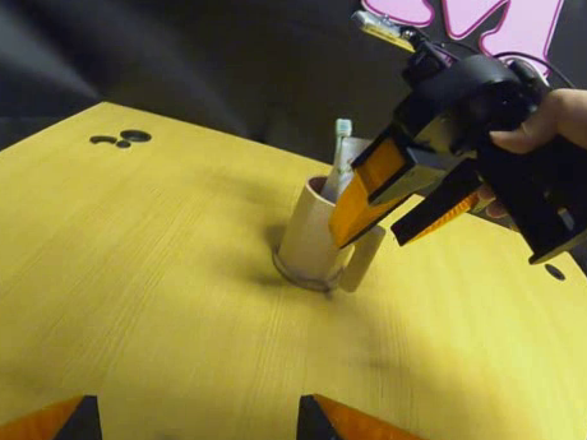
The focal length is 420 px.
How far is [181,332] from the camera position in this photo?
0.31m

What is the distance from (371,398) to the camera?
0.32m

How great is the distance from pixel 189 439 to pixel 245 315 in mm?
146

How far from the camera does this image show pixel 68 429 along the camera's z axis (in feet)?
0.35

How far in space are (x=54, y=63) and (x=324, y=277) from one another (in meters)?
0.62

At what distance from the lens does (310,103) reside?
2.247 ft

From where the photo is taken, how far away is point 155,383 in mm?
261

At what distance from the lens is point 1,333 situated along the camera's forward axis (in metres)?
0.24

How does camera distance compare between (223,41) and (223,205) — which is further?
(223,41)

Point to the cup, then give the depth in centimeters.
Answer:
[312, 237], 40.4 centimeters

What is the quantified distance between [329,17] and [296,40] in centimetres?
7.1

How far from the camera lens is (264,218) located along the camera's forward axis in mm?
521

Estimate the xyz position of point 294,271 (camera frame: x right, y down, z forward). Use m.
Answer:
(0.002, 0.061, 0.427)

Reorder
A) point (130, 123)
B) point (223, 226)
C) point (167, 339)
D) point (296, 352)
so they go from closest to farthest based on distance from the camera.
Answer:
point (167, 339) < point (296, 352) < point (223, 226) < point (130, 123)

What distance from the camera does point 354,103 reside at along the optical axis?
67.9cm

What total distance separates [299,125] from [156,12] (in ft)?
1.10

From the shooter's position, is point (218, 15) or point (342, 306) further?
point (218, 15)

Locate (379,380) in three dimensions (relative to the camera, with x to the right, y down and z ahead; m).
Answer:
(0.084, 0.161, 0.338)
